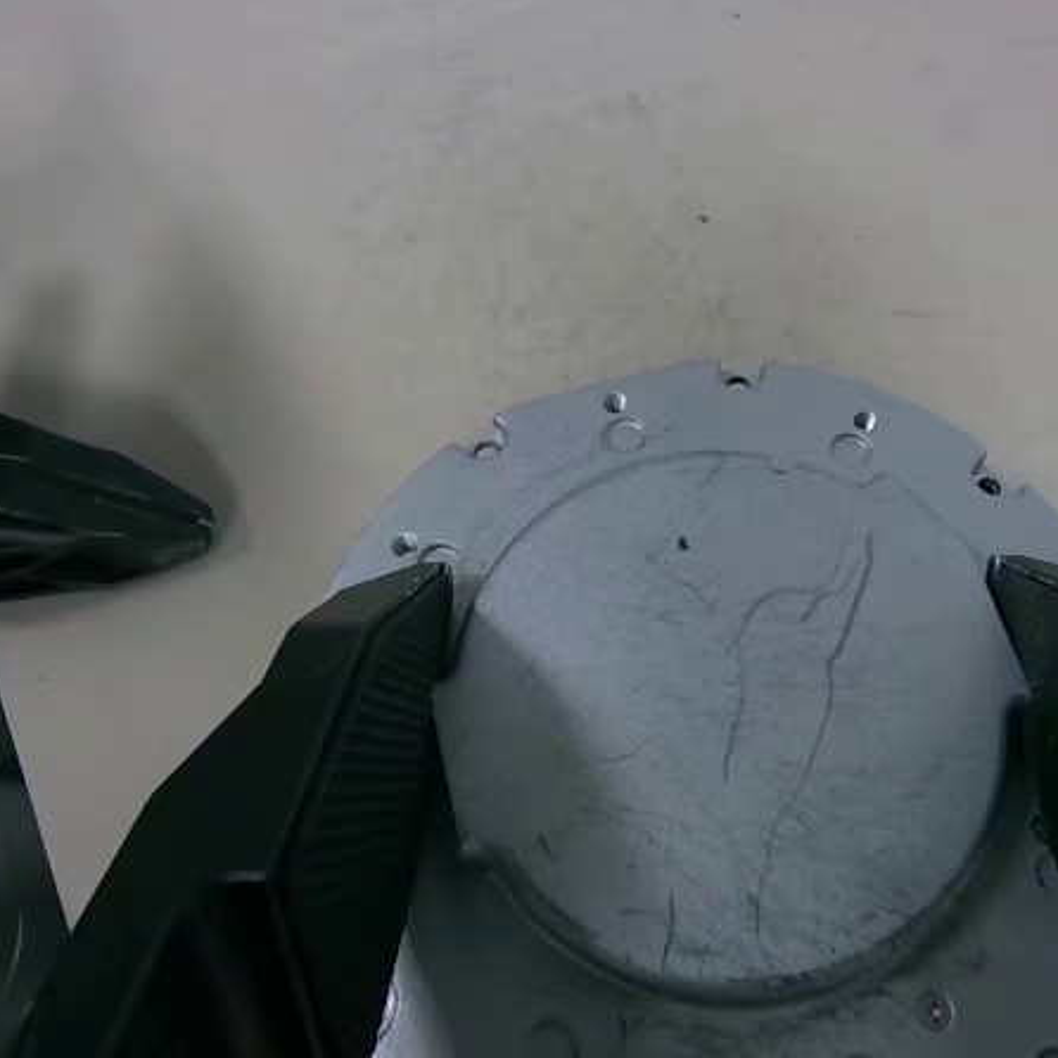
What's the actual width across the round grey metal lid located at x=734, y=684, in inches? approximately 2.8 in
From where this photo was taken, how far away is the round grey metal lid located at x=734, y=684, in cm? approximately 9.2 cm
